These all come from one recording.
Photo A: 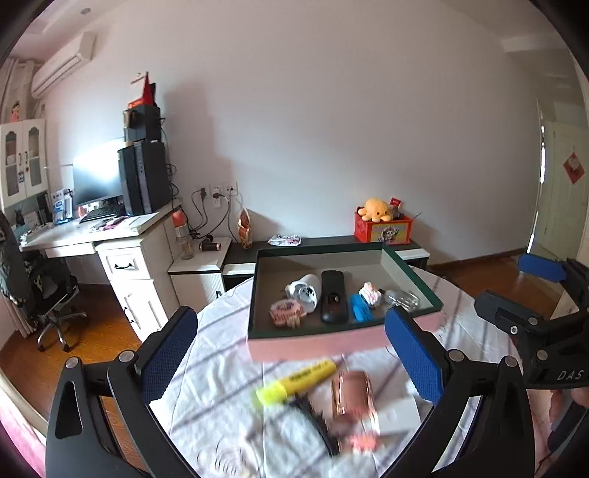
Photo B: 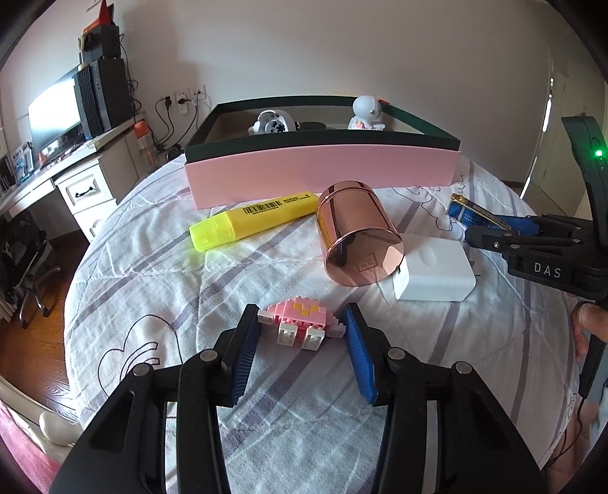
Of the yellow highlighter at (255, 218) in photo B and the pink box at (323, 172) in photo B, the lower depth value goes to the yellow highlighter.
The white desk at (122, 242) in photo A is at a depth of 818 millimeters.
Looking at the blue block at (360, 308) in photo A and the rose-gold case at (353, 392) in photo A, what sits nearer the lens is the rose-gold case.
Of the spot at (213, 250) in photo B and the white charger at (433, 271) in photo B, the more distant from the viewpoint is the spot at (213, 250) in photo B.
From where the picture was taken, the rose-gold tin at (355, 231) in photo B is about 114 millimeters away.
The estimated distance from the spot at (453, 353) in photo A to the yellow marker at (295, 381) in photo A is 217 millimeters.
